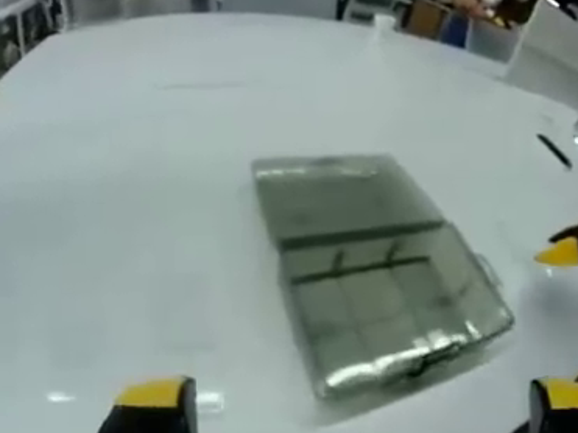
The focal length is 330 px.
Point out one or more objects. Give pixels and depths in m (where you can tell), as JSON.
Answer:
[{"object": "white table", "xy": [81, 192], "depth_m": 0.320}, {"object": "clear plastic compartment box", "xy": [384, 301]}, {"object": "pen", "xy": [558, 153], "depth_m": 0.558}]

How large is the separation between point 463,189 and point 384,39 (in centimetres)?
75.2

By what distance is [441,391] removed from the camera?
0.211m

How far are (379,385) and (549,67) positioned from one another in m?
1.330

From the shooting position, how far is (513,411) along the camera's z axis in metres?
0.194

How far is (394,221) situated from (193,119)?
0.304 m

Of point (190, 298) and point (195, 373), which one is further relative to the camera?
point (190, 298)

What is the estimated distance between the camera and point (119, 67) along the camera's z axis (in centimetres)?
56.1

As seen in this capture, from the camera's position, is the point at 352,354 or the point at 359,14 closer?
the point at 352,354

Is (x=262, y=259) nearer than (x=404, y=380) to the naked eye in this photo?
No

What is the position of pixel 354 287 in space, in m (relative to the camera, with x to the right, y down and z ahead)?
(0.055, 0.060, 0.274)

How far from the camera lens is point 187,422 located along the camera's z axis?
7.8cm

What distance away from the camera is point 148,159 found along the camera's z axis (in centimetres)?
36.5

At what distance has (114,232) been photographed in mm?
288

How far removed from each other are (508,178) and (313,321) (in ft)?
1.339

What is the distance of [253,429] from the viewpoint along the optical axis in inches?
7.37

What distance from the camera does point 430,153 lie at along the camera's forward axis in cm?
44.8

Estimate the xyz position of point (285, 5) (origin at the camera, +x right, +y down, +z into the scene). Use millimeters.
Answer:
(-57, -842, 1138)
